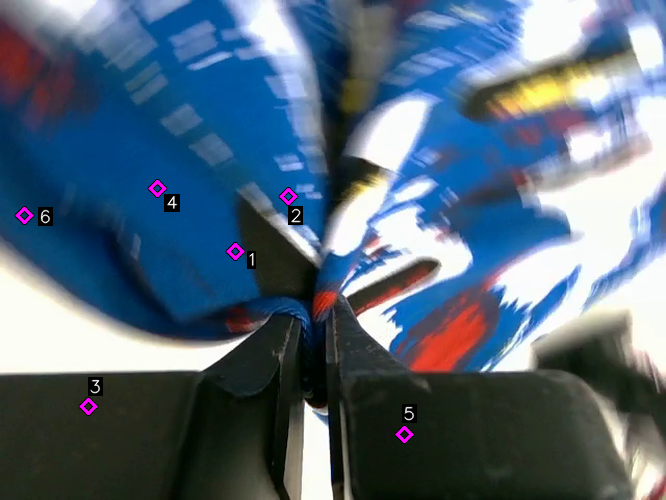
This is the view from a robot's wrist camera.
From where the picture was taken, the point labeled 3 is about 0.03m away.
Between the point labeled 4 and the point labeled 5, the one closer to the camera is the point labeled 5.
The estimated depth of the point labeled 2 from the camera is 0.13m.
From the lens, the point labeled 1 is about 0.13m away.
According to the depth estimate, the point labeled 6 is 0.13m from the camera.
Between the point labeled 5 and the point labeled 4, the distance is 0.12m.
